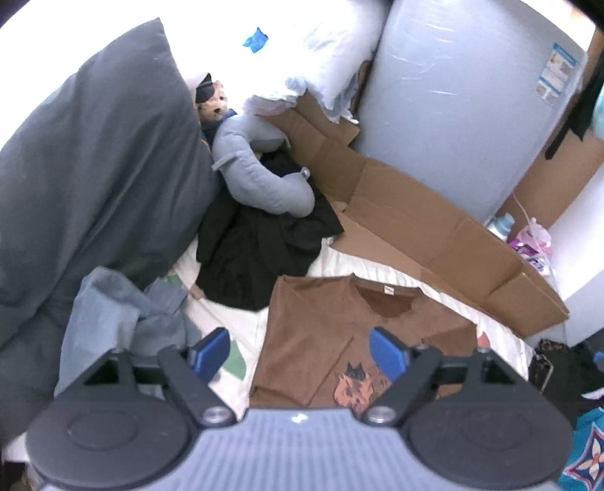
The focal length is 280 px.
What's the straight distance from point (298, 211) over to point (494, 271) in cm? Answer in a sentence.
The actual distance between point (298, 211) and point (494, 271) is close to 54.9 cm.

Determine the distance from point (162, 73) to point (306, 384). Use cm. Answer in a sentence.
The distance separating point (162, 73) and point (306, 384) is roughly 62.4 cm.

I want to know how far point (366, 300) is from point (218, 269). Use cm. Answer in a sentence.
The direct distance between point (366, 300) and point (218, 269) works out to 33.7 cm.

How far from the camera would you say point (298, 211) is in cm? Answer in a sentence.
The camera is separated from point (298, 211) by 59.6 cm.

